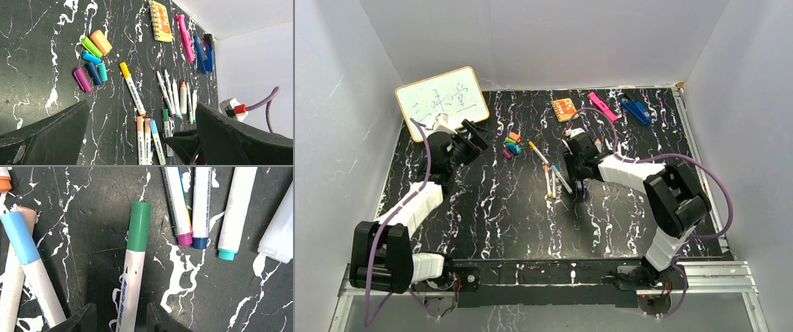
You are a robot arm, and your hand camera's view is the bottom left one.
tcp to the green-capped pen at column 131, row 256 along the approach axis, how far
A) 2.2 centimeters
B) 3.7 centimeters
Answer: A
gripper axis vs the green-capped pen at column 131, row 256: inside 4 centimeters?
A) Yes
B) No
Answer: A
